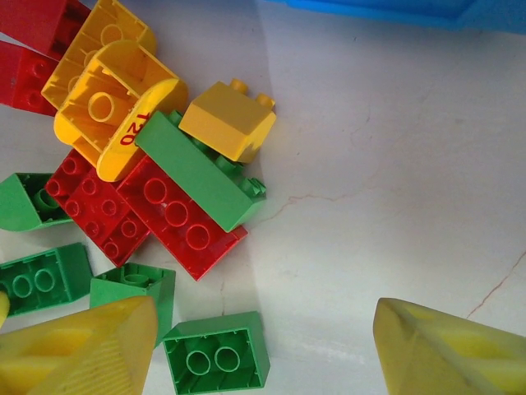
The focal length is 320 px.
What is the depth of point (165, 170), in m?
0.15
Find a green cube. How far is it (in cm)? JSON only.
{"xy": [132, 284], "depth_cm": 16.4}
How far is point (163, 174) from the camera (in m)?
0.16
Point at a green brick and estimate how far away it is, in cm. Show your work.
Position in the image: (218, 354)
Edge pixels: (168, 363), (266, 348)
Apparent span = √((266 − 168)² + (363 − 348)²) = 99 px
Physical span ≈ 5.1 cm
Depth = focal length × physical span / apparent span = 320 × 5.1 / 99 = 16.5 cm
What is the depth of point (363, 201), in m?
0.16
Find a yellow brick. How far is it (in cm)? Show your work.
Position in the image: (233, 123)
Edge pixels: (197, 97), (265, 137)
Apparent span = √((265 − 197)² + (137 − 97)²) = 79 px
Physical span ≈ 3.8 cm
Depth = focal length × physical span / apparent span = 320 × 3.8 / 79 = 15.4 cm
